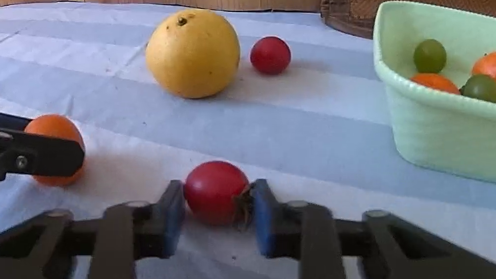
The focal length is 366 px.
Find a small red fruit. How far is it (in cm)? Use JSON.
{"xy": [216, 192], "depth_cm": 13.4}
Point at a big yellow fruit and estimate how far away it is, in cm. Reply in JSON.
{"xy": [193, 60], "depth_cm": 22.9}
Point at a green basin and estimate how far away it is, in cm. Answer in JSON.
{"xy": [470, 131], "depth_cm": 14.3}
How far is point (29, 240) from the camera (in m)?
0.077
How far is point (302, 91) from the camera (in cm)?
25.7
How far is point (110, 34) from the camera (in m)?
0.386
